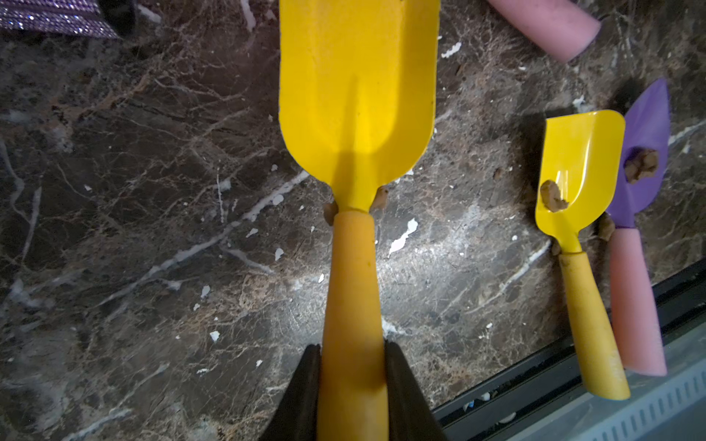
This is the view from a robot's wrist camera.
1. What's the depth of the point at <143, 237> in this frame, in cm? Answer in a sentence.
The point at <143, 237> is at a depth of 16.3 cm.
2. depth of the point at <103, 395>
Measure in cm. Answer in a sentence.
The z-distance from the camera to the point at <103, 395> is 16.7 cm.
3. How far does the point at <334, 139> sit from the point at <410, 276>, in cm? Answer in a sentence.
The direct distance between the point at <410, 276> and the point at <334, 139> works out to 12.4 cm.
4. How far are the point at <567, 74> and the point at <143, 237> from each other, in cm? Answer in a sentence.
A straight line from the point at <567, 74> to the point at <143, 237> would be 33.7 cm long.
